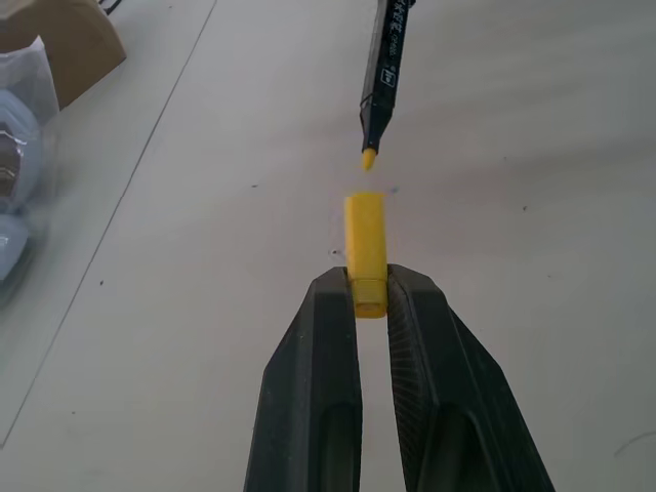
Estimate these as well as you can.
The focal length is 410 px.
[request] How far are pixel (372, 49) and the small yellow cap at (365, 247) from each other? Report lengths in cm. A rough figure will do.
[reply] 8
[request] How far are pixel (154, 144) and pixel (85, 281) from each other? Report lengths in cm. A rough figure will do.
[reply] 13
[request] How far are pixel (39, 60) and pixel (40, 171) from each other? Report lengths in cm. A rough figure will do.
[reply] 10
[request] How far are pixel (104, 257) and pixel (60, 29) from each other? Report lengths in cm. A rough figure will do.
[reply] 25
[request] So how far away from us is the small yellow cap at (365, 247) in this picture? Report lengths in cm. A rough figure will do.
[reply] 10
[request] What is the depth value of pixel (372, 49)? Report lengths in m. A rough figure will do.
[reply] 0.14
